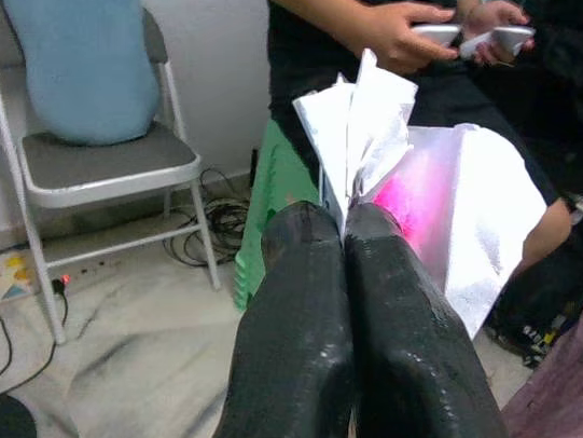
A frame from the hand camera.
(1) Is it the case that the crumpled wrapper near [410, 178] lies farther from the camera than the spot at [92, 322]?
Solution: No.
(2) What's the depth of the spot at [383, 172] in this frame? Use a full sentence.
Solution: The spot at [383, 172] lies at roughly 10.4 centimetres from the camera.
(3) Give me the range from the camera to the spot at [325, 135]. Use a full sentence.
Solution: The spot at [325, 135] sits 9.9 centimetres from the camera.
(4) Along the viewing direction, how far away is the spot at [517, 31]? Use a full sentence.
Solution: The depth of the spot at [517, 31] is 66.0 centimetres.
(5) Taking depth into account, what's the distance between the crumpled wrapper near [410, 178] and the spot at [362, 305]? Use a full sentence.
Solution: The distance separating the crumpled wrapper near [410, 178] and the spot at [362, 305] is roughly 6.2 centimetres.
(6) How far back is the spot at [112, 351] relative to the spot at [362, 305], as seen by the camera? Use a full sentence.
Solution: Subtracting the depth of the spot at [362, 305] from that of the spot at [112, 351] gives 93.6 centimetres.
